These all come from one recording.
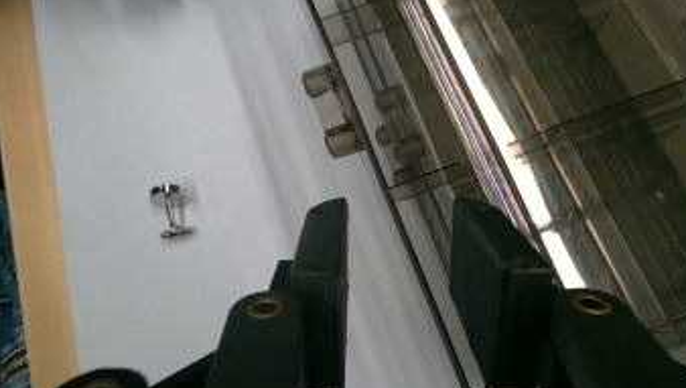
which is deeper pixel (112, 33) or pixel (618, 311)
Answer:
pixel (112, 33)
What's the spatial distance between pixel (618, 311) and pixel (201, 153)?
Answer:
0.231 meters
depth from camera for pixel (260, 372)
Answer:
0.056 meters
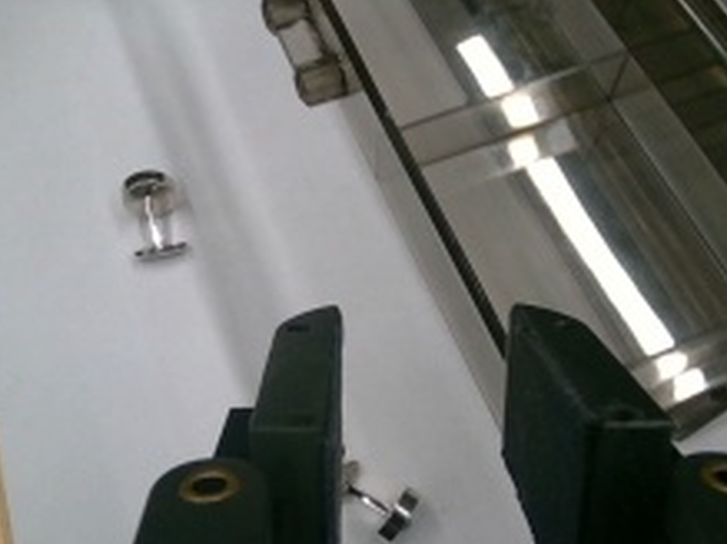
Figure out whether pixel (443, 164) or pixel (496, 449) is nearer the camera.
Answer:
pixel (496, 449)
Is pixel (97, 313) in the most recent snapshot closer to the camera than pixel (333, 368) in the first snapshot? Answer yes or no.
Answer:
no
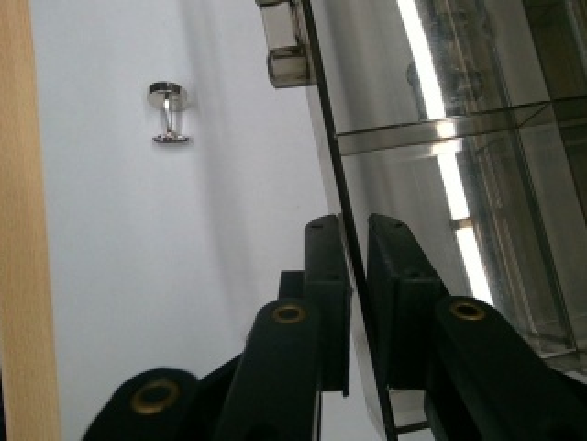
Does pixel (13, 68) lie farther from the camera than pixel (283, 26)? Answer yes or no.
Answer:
yes
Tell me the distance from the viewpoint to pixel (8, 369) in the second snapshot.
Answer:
0.230 meters
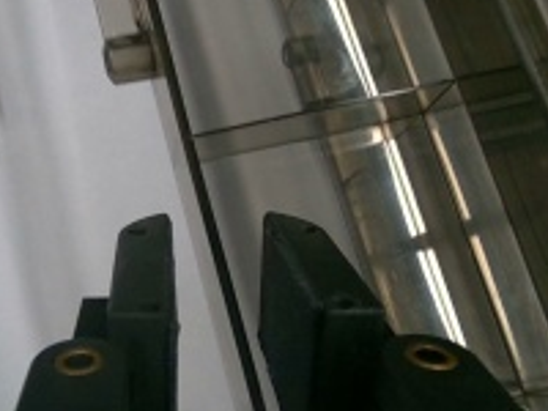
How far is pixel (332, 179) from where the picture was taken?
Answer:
0.230 meters
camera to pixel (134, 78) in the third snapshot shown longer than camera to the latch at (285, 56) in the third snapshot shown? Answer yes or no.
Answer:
yes
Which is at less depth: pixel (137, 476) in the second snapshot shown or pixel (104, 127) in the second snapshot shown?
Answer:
pixel (137, 476) in the second snapshot shown
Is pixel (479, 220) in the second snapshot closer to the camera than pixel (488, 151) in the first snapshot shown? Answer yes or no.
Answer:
no
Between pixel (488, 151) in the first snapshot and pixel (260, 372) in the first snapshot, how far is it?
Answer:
0.105 meters
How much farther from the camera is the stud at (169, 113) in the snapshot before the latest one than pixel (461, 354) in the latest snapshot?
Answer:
0.128 meters
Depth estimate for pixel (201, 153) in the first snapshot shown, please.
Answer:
0.257 meters
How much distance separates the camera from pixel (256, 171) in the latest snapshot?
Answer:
0.227 meters
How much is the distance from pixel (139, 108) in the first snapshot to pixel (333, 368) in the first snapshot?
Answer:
0.241 meters
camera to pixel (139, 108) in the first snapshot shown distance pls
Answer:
0.269 meters
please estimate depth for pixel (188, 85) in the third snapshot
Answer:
0.207 meters
